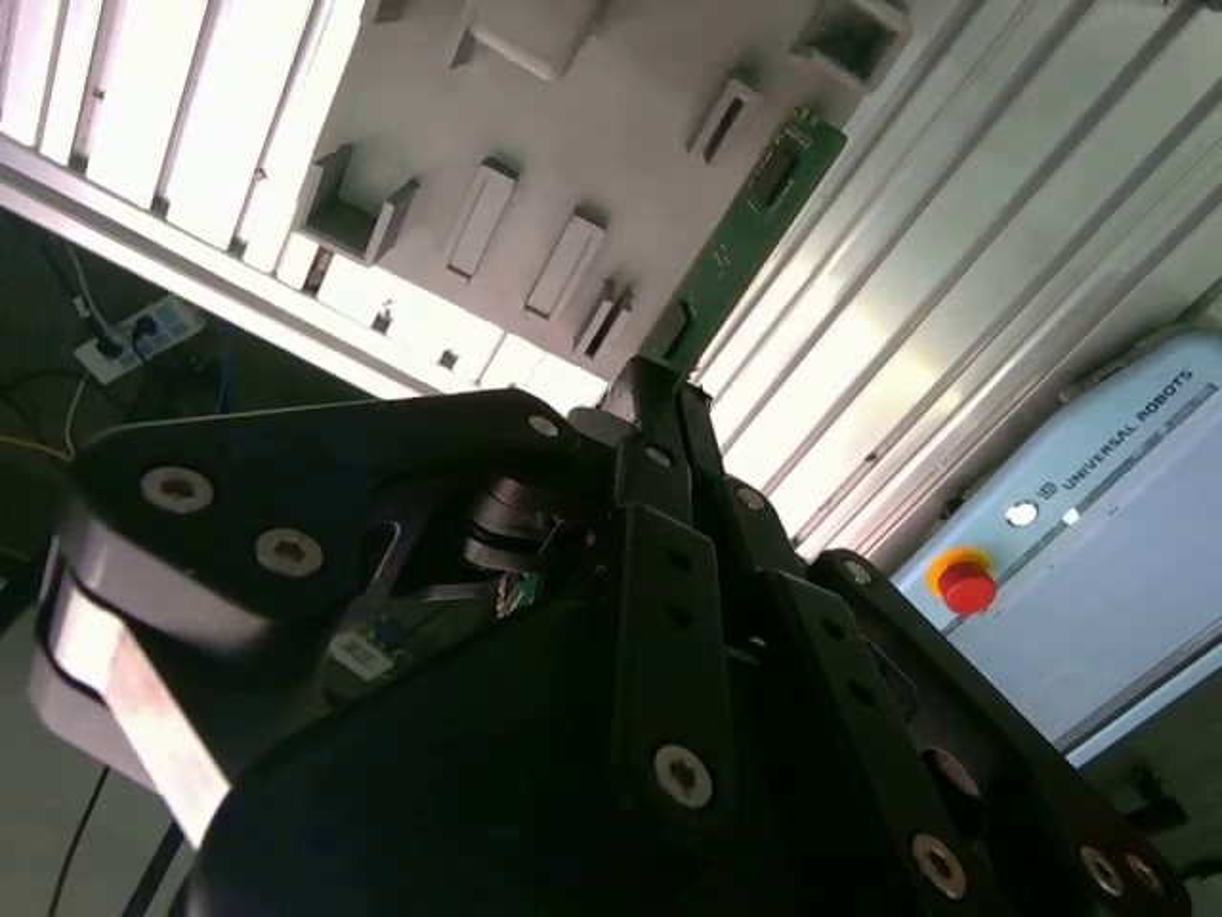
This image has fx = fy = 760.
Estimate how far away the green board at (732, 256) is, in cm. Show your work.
Actual size ≈ 6.0 cm
Edge pixels: (663, 361), (822, 122)
Apparent size = √((822 - 663)² + (361 - 122)²) = 287 px
Distance from the camera = focal length × actual size / apparent size = 760 × 6.0 / 287 = 15.9 cm
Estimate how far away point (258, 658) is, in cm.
6.8
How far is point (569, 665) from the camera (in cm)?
7.8
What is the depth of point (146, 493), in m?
0.070
